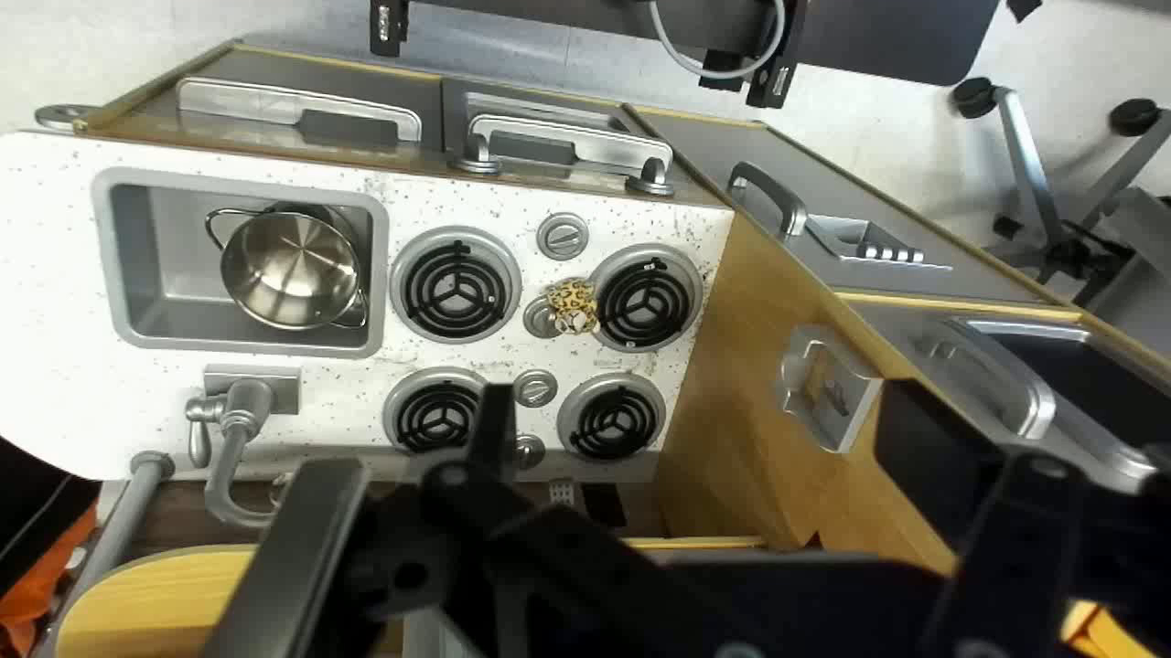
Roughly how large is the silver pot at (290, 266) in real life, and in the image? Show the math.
Real span ≈ 13.1 cm
Edge pixels: (221, 270), (360, 263)
Span in pixels = sqrt((360 - 221)^2 + (270 - 263)^2) = 139 px
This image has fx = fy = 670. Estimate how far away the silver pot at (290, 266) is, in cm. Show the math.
Depth = focal length * real span / span in pixels = 670 * 13.1 / 139 = 63.1 cm
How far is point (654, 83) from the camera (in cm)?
118.4
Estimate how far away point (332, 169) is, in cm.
61.3
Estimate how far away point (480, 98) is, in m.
0.95
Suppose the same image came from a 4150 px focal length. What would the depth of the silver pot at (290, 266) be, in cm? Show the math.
Depth = focal length * real span / span in pixels = 4150 * 13.1 / 139 = 391.1 cm
